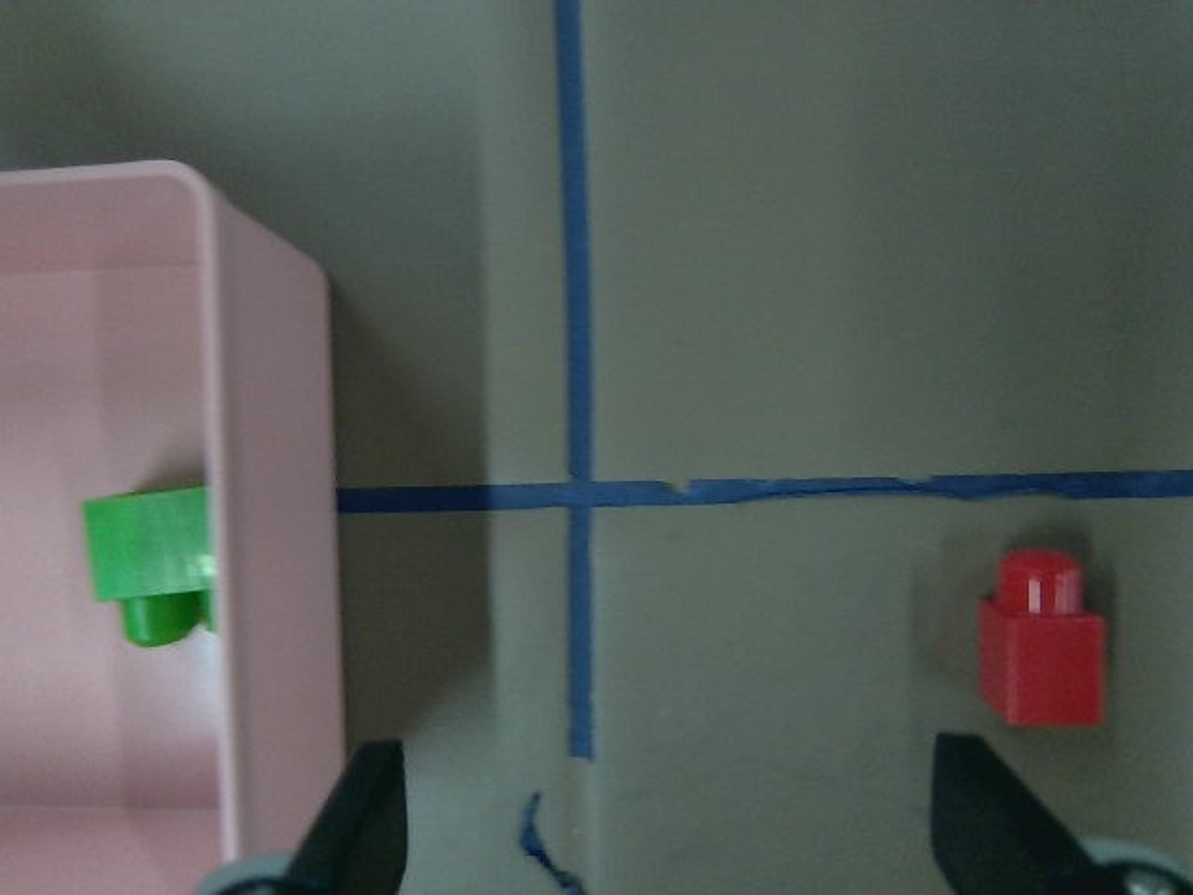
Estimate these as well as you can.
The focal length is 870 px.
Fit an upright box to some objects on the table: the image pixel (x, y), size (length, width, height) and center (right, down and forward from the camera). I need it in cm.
red toy block: [1042, 662]; [5.8, 3.5, 3.1]; [15.7, 6.6, 31.1] cm

